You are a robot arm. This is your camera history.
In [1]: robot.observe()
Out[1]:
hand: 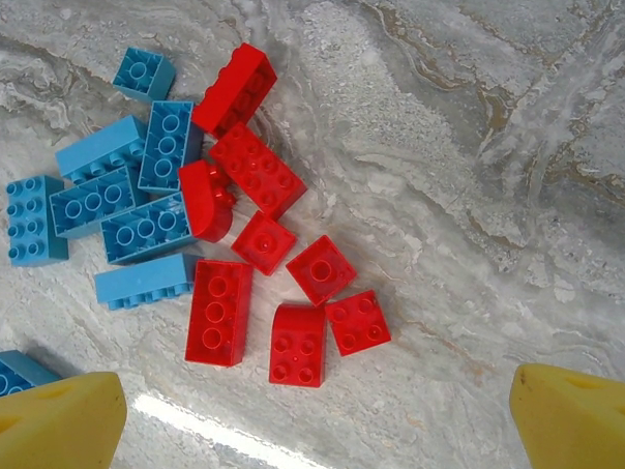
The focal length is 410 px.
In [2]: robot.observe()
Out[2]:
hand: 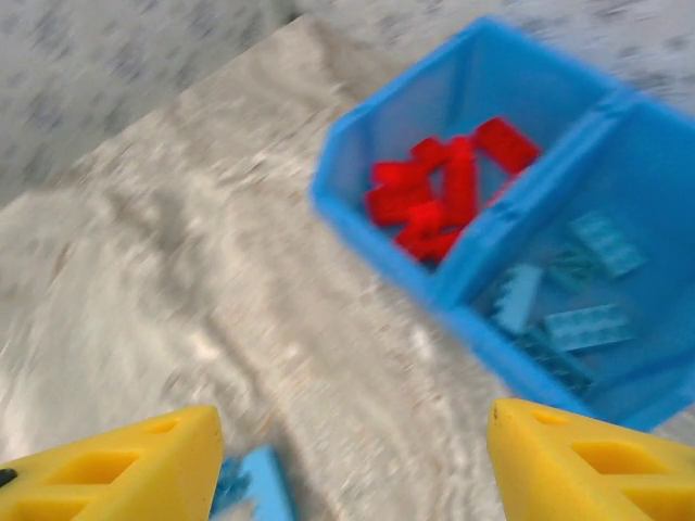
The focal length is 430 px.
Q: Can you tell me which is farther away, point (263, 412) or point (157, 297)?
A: point (157, 297)
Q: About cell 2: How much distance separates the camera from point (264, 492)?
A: 29.6cm
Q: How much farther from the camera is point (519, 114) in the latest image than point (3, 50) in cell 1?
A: 8.7cm
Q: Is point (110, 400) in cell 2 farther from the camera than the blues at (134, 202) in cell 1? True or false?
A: true
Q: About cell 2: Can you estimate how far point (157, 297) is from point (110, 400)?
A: 9.8cm
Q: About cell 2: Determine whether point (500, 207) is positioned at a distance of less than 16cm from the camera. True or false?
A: false
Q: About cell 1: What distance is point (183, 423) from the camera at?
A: 26.8cm
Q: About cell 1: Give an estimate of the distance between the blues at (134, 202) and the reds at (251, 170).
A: 8.3cm
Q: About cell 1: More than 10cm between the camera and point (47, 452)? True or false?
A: false
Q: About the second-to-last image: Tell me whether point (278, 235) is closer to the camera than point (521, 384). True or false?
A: false
